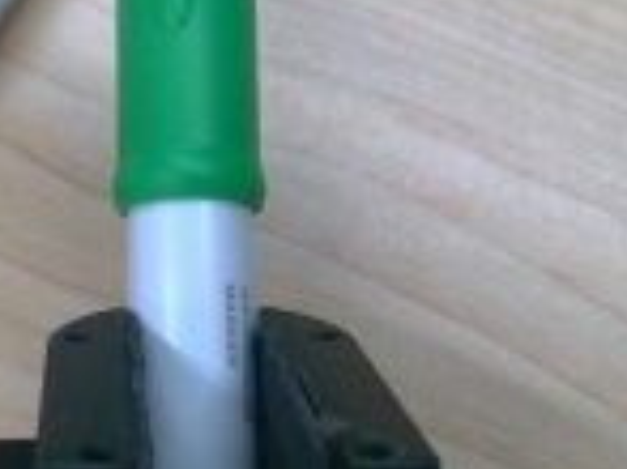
Query: What's nearer the camera in this picture, the spot at pixel (526, 181) or the green-capped marker seen at (185, 44)?
Result: The green-capped marker seen at (185, 44).
Query: Is it the spot at pixel (552, 49) or the spot at pixel (159, 356) that's farther from the camera?
Result: The spot at pixel (552, 49).
Query: quick q: the spot at pixel (296, 49) under 30cm from the cam?
Result: Yes.
Query: Range to the spot at pixel (467, 424)?
Result: 14.1cm.
Query: Is it the spot at pixel (236, 27) or the spot at pixel (23, 164) that's closer to the camera?
Result: The spot at pixel (236, 27).
Query: How far are the spot at pixel (467, 424) and the green-capped marker seen at (185, 44) from each other?
Result: 7.4cm.
